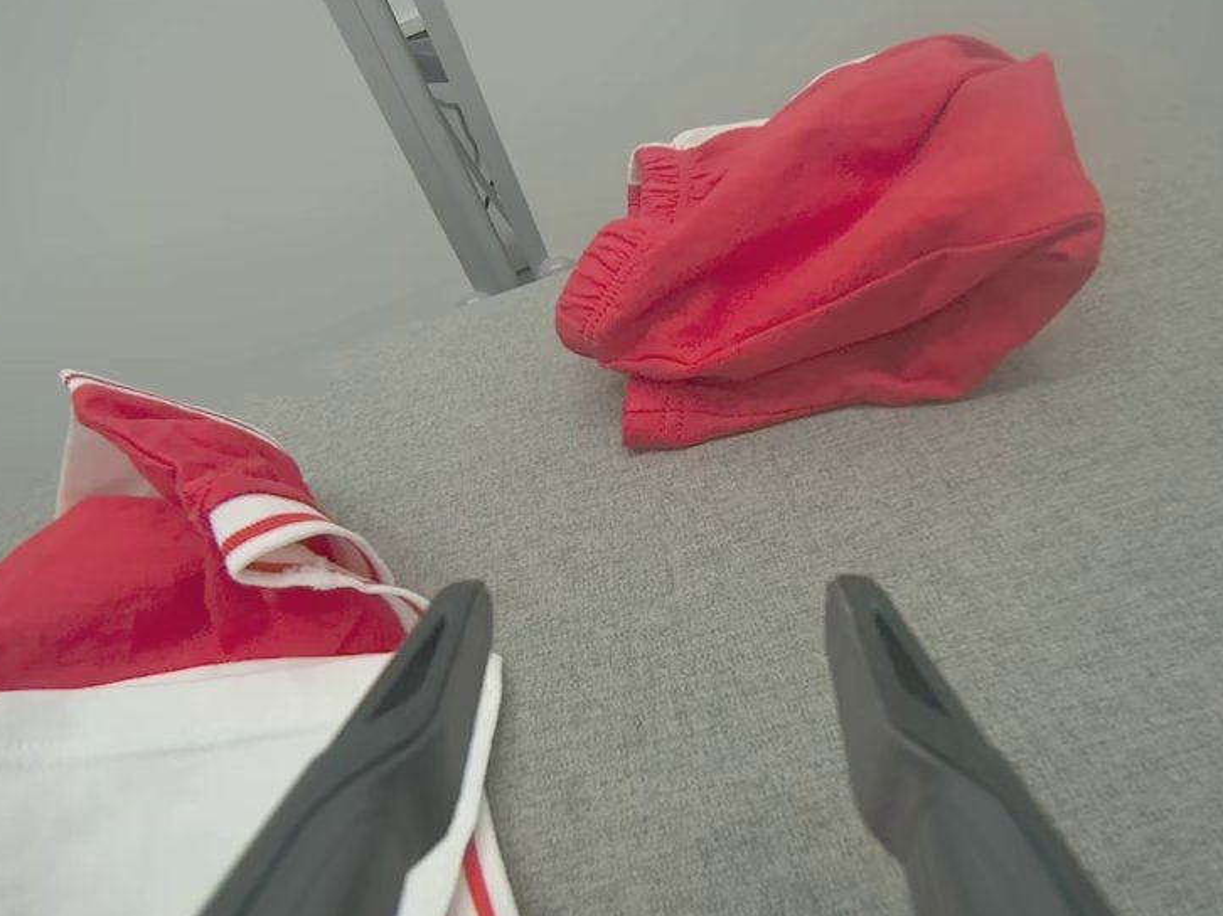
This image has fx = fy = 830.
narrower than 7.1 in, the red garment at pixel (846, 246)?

yes

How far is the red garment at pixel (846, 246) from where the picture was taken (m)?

0.203

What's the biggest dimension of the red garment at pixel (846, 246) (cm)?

13.1

